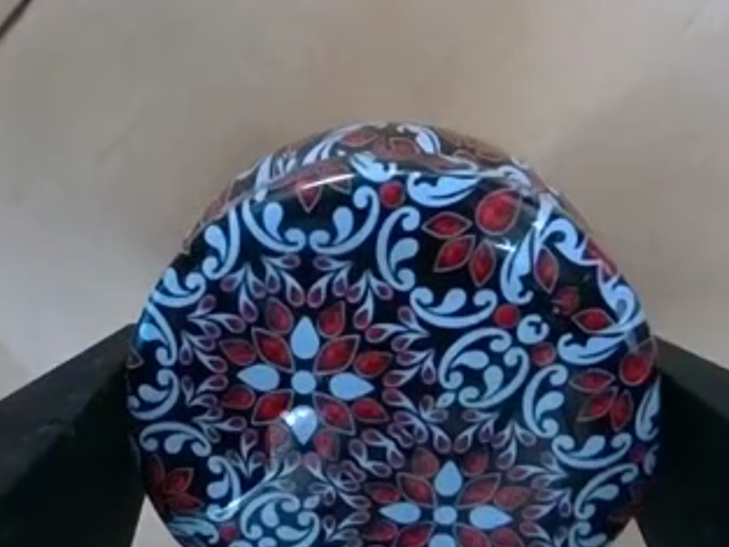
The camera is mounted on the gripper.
Along the viewing direction, how far away is pixel (71, 452) in m? Tell me briefly.
Answer: Maybe 0.075 m.
Find the red-patterned round holder. Give the pixel, then the depth in m.
Answer: (394, 375), 0.083 m
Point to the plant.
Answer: I can't spot any plant.
the depth at pixel (315, 310) in m? Tell me briefly.
Answer: Roughly 0.081 m from the viewpoint.
